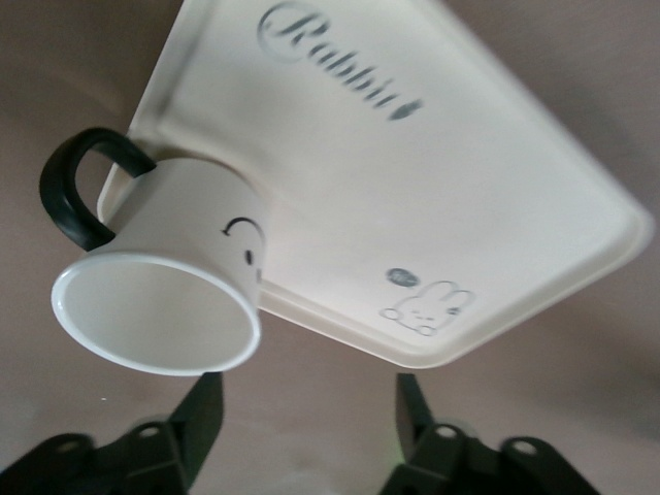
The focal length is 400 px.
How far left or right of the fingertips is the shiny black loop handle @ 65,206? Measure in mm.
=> The sideways correction needed to align the end effector with the shiny black loop handle @ 65,206 is 96 millimetres to the left.
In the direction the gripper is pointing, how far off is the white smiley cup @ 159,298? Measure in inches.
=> The forward distance from the fingertips along the approach axis to the white smiley cup @ 159,298 is 2.8 inches.
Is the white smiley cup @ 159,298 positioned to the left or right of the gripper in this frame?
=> Relative to the gripper, the white smiley cup @ 159,298 is on the left.
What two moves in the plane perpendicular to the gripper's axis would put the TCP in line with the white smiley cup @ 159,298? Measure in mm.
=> The alignment correction needed for the white smiley cup @ 159,298 in the gripper's frame is 92 millimetres to the left and 29 millimetres up.
